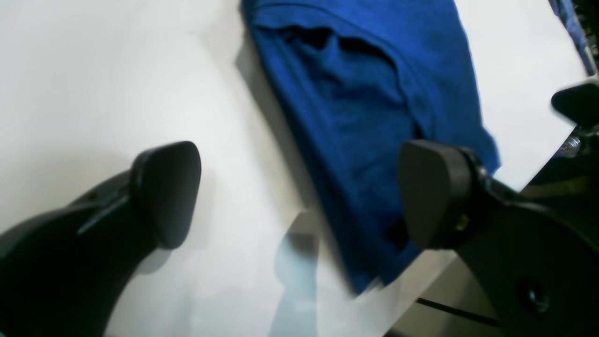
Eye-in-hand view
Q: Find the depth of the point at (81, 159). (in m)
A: 0.120
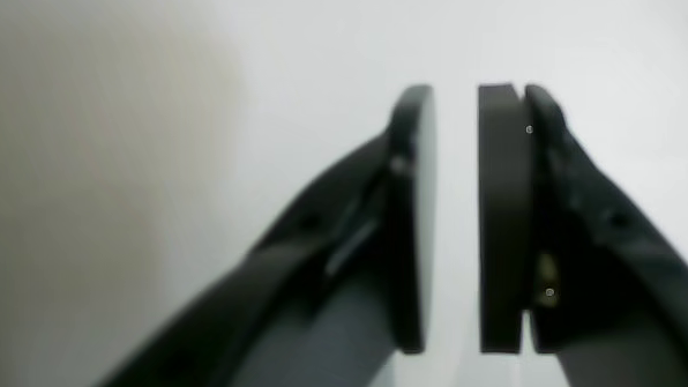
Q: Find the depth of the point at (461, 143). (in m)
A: 0.183
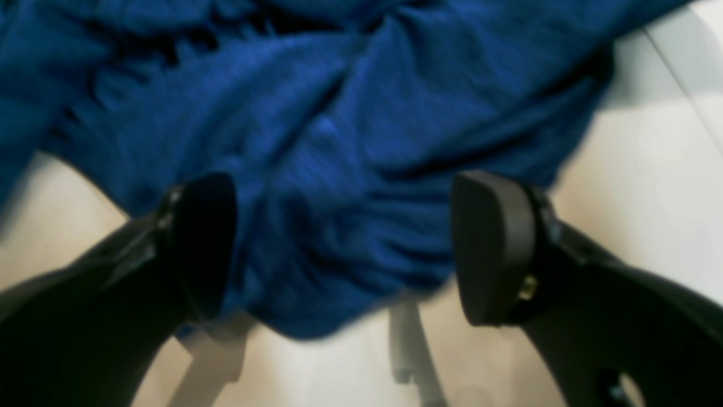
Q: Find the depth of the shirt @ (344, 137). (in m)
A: 0.167
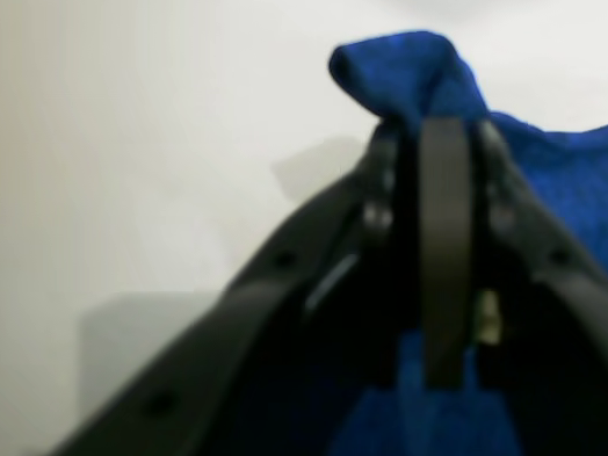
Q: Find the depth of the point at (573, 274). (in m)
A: 0.076
